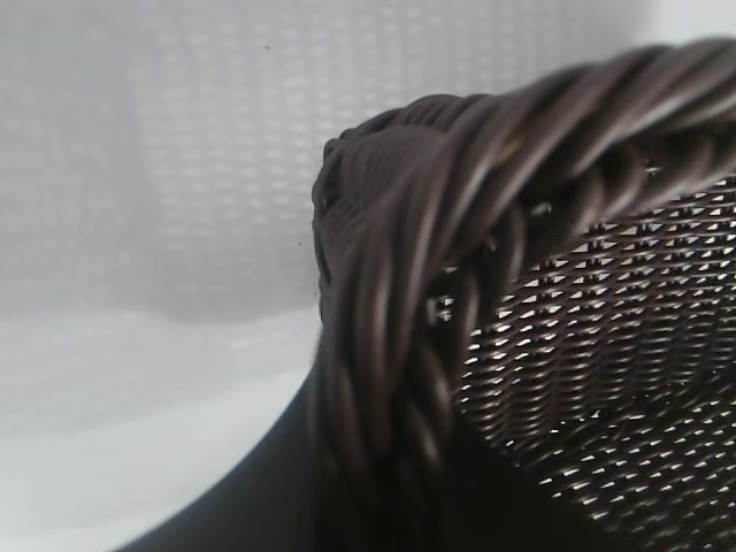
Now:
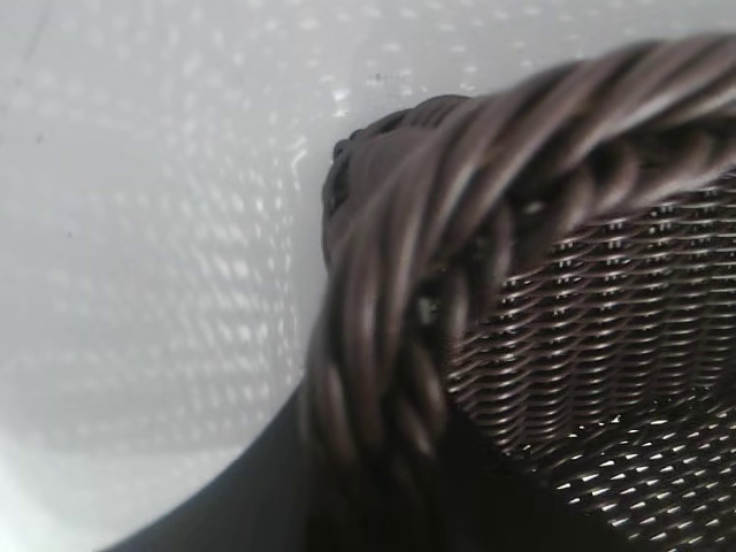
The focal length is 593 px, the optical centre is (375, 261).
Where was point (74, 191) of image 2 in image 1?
[28, 152]
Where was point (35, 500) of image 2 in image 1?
[5, 416]
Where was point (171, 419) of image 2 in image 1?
[119, 346]
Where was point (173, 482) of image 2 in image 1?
[123, 403]
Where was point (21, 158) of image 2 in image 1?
out of view
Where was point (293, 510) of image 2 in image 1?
on the gripper
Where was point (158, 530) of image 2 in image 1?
on the gripper
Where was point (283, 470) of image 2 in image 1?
on the gripper
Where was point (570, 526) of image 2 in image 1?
on the gripper
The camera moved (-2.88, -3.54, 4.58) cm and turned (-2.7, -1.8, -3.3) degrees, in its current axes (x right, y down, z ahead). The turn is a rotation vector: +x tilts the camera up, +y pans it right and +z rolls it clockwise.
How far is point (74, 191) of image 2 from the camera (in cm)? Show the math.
Same point in image 1: (28, 152)
Lens distortion: small
Without the rotation = (28, 152) rotated by (2.7, 1.8, 3.3) degrees = (57, 106)
Shift in y = 106 - 191 = -85 px
Pixels from centre = 106 - 261 = -155 px
Depth = (focal length × move down - pixels from centre × move ahead) / shift = (593 × (-3.54) - (-155) × 4.58) / (-85) = (-2099.22 - (-709.9)) / (-85) = -1389.32 / (-85) = 16.3 cm
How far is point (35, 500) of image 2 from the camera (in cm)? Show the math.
Same point in image 1: (5, 416)
Lens distortion: small
Without the rotation = (5, 416) rotated by (2.7, 1.8, 3.3) degrees = (27, 364)
Shift in y = 364 - 500 = -136 px
Pixels from centre = 364 - 261 = 103 px
Depth = (focal length × move down - pixels from centre × move ahead) / shift = (593 × (-3.54) - 103 × 4.58) / (-136) = (-2099.22 - 471.74) / (-136) = -2570.96 / (-136) = 18.9 cm
